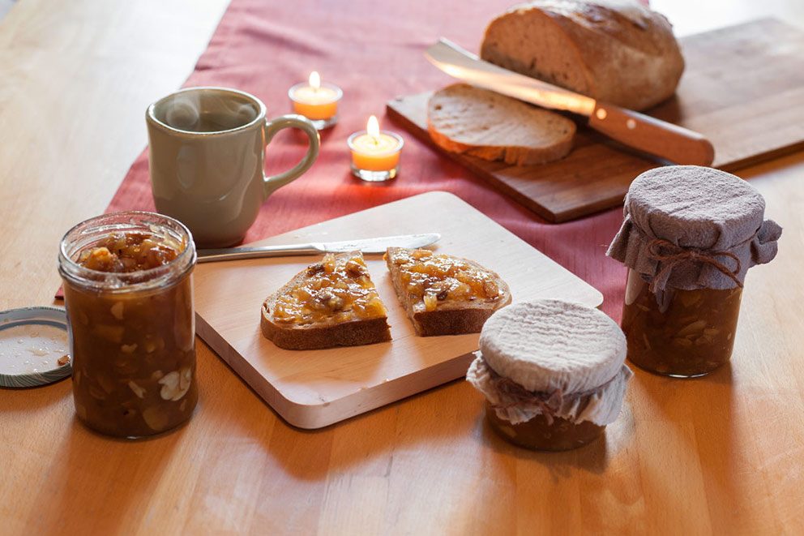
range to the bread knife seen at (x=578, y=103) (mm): 1274
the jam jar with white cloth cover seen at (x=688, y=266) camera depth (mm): 917
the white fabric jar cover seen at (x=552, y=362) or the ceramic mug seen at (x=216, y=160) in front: white fabric jar cover
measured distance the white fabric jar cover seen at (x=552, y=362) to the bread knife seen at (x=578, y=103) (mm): 465
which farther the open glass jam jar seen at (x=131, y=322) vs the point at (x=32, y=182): point at (x=32, y=182)
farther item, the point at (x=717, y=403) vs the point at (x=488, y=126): point at (x=488, y=126)
